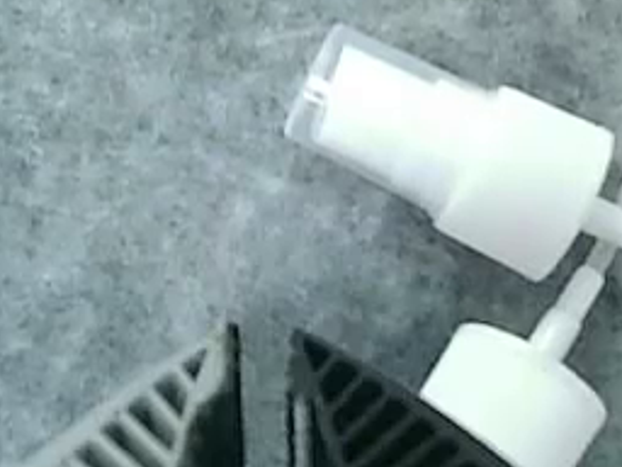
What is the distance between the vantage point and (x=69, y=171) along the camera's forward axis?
150 millimetres

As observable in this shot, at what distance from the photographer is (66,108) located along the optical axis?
0.151 metres

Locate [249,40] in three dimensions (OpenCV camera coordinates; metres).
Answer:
(-0.009, -0.027, 0.154)

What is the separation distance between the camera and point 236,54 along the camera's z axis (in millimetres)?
154

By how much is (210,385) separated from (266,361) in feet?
0.095

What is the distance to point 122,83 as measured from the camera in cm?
15.3

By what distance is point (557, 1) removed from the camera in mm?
166

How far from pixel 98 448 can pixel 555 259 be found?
0.218ft

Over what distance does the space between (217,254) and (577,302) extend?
0.049 m

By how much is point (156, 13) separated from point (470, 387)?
0.067 meters

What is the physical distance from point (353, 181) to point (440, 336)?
0.025 meters

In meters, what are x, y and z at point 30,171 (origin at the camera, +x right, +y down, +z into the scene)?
(-0.037, -0.008, 0.149)

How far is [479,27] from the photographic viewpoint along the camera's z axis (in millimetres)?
161

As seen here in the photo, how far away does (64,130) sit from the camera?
0.151 meters

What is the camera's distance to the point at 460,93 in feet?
0.476

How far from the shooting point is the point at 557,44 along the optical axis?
165mm

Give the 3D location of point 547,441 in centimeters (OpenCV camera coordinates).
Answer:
(2.9, 2.5, 13.3)

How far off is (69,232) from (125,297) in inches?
0.45
